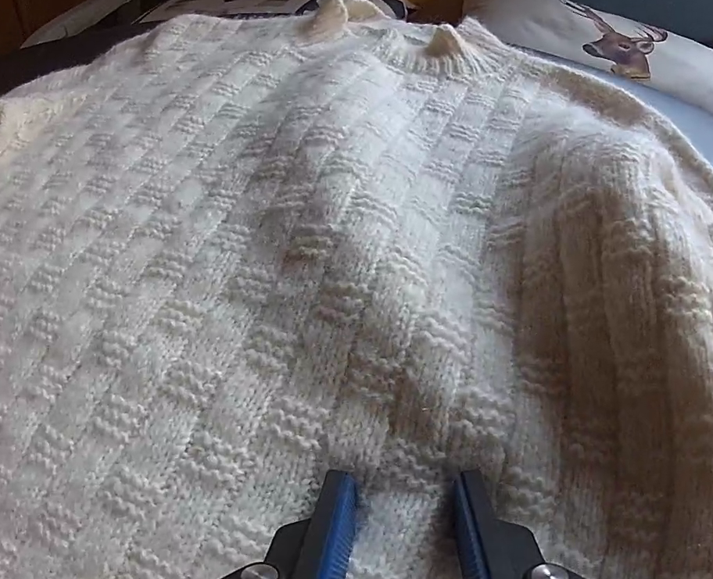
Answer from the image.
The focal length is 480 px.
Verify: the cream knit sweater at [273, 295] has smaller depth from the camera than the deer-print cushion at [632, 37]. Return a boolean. true
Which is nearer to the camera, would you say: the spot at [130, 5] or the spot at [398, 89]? In this photo, of the spot at [130, 5] and the spot at [398, 89], the one closer to the camera is the spot at [398, 89].
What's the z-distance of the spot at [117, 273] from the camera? Looking through the camera, the spot at [117, 273] is about 17.1 cm away.
